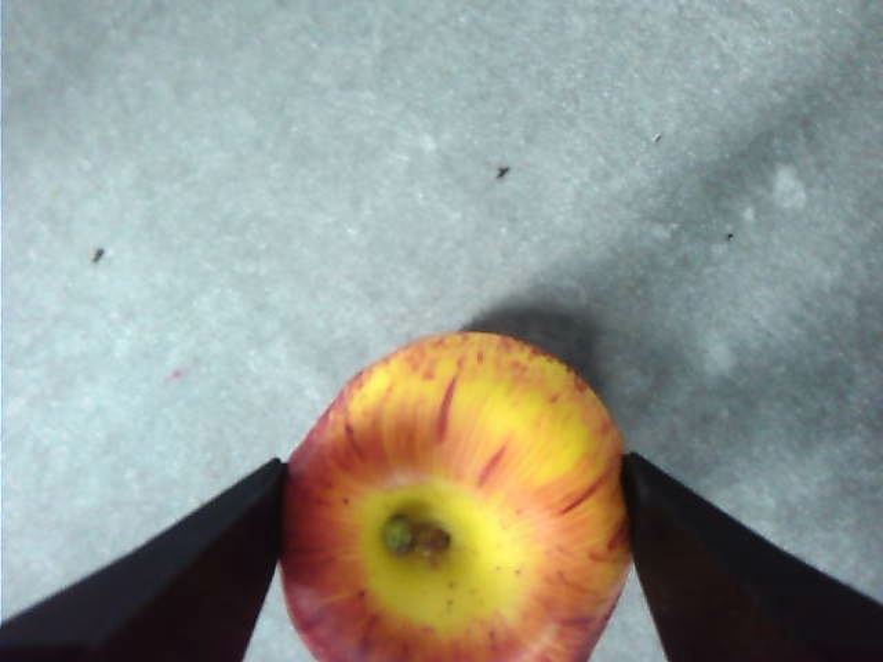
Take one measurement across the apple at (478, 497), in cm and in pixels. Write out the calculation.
Physical span ≈ 5.8 cm
Endpoints: (284, 497), (622, 497)
Apparent span = 622 - 284 = 338 px
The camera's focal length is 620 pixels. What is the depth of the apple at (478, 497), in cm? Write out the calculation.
Distance from the camera = focal length * physical span / apparent span = 620 * 5.8 / 338 = 10.6 cm
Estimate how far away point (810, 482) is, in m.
0.144
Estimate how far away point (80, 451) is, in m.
0.181
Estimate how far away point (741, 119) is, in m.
0.139
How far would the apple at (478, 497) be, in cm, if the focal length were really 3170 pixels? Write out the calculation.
Distance from the camera = focal length * physical span / apparent span = 3170 * 5.8 / 338 = 54.4 cm
